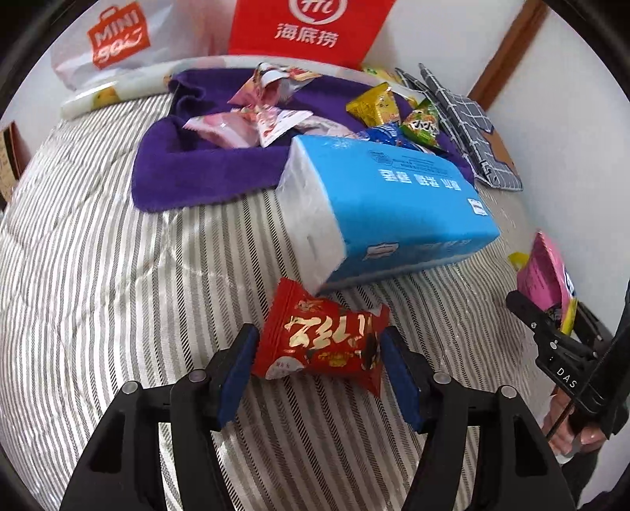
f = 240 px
**Do you think the spot at pixel (160, 327) or the spot at pixel (480, 224) is closer to the camera?**
the spot at pixel (160, 327)

**how far is it the spot at pixel (421, 379) to the spot at pixel (160, 349)**
around 12.3 centimeters

**Out of the spot at pixel (312, 458) and the spot at pixel (462, 366), which one is the farther away?**
the spot at pixel (462, 366)

**How far is the spot at pixel (177, 98) from me, looking through this camera?**
around 16.1 centimeters

**Along the viewing direction, how far away is the spot at pixel (421, 379)?**
around 7.2 centimeters

**From the spot at pixel (160, 327), how far is the spot at pixel (462, 366)?**
around 20.6 centimeters

